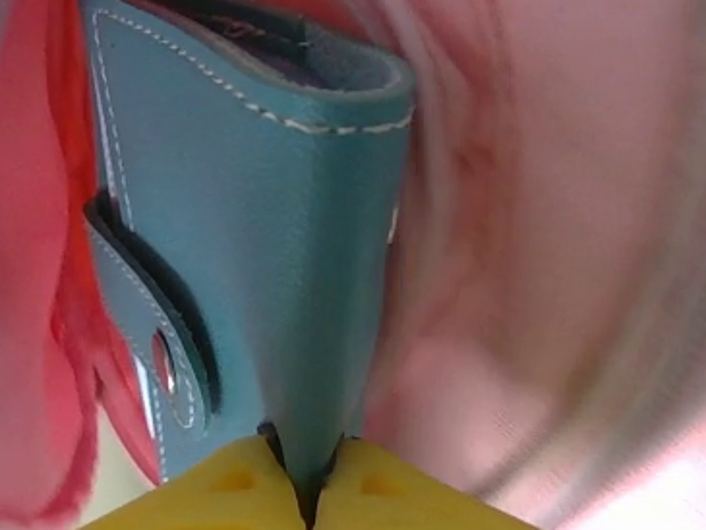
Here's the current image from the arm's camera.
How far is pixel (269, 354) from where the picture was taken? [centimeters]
8.4 centimeters.
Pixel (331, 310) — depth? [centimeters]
7.7 centimeters.
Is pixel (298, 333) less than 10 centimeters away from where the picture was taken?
Yes.
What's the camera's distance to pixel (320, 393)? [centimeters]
8.1 centimeters.
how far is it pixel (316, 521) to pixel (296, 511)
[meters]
0.002 meters.
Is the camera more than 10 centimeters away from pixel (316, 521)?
No.
